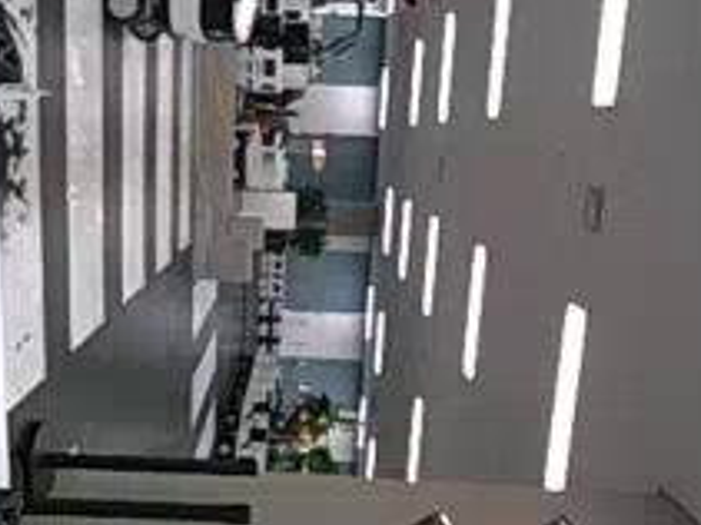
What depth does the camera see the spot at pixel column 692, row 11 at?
~333.6 cm.

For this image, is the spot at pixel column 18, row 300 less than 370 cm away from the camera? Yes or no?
Yes.

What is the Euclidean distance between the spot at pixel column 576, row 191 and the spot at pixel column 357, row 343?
~721.8 cm.

